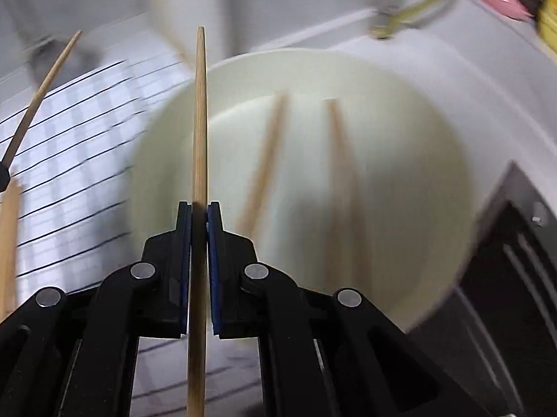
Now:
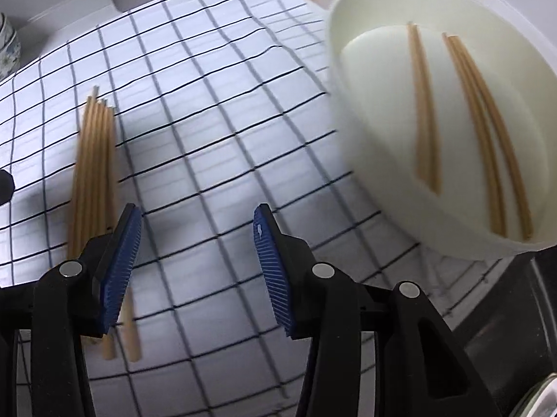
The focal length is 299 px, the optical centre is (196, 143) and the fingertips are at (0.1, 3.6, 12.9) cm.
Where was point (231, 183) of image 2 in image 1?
[89, 252]
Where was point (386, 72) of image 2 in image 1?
[233, 154]
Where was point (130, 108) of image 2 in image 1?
[35, 186]
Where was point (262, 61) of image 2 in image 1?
[130, 146]
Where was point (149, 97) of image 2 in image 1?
[48, 177]
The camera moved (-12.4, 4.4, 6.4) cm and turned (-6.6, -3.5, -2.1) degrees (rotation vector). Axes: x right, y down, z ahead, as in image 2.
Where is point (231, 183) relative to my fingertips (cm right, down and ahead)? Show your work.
Match in image 1: (89, 252)
Lens distortion: too large to triangulate
Depth ≈ 23.2 cm
Right of the camera = (x - centre x) * depth / focal length = (231 - 196) * 23.2 / 299 = 2.7 cm
Down from the camera = (y - centre y) * depth / focal length = (183 - 143) * 23.2 / 299 = 3.1 cm
From the fingertips = (right, down, depth) - fingertips = (2.7, 3.1, 23.2) - (0.1, 3.6, 12.9) = (2.6, -0.5, 10.3) cm
Between the fingers? no
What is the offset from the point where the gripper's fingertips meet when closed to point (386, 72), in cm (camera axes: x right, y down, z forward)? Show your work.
Match in image 1: (233, 154)
Lens distortion: too large to triangulate
Depth ≈ 23.2 cm
Right of the camera ≈ 17.7 cm
Down from the camera ≈ -6.7 cm
From the fingertips = (right, down, depth) - fingertips = (17.7, -6.7, 23.2) - (0.1, 3.6, 12.9) = (17.6, -10.3, 10.3) cm
Between the fingers? no
